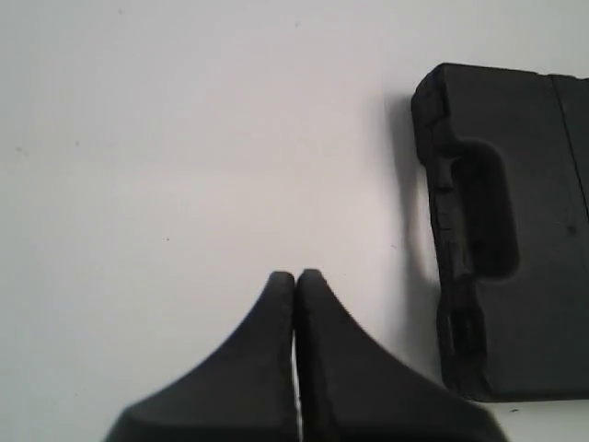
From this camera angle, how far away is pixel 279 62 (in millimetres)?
435

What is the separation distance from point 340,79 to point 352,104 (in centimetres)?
2.9

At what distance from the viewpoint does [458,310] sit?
33.2 cm

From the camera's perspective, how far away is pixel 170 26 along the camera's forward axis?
428 millimetres

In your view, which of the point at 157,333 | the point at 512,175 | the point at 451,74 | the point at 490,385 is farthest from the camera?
the point at 451,74

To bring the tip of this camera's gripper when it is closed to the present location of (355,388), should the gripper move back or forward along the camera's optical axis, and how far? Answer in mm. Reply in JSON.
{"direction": "back", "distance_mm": 56}

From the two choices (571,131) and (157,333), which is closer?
(157,333)

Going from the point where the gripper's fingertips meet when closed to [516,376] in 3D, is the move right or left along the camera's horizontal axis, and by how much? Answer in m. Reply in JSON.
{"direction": "right", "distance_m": 0.149}

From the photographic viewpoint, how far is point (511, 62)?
48.4cm

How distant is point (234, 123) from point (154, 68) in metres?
0.088

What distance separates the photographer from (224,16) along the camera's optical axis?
0.443m

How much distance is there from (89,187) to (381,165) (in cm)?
25.0

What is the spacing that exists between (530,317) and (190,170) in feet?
0.930

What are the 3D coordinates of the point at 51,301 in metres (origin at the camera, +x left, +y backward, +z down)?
(0.175, -0.332, 0.073)

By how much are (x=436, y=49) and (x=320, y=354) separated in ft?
1.507

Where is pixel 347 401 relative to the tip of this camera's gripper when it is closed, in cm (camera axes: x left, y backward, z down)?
(-0.5, 6.1, -0.6)

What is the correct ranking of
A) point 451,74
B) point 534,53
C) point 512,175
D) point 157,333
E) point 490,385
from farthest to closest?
point 534,53, point 451,74, point 512,175, point 157,333, point 490,385

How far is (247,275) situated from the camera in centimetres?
36.1

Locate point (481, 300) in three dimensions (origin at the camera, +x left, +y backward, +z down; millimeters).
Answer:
(-133, -323, 71)

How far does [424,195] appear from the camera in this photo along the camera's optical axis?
413 millimetres

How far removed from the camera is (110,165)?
373mm

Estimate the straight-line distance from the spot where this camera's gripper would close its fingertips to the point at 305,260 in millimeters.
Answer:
255

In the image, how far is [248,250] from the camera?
368 millimetres

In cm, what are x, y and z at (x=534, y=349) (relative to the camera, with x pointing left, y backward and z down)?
(-16.7, -31.8, 10.3)

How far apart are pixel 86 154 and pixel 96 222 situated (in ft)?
0.194

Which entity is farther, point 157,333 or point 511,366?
point 157,333

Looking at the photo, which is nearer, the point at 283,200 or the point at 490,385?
the point at 490,385
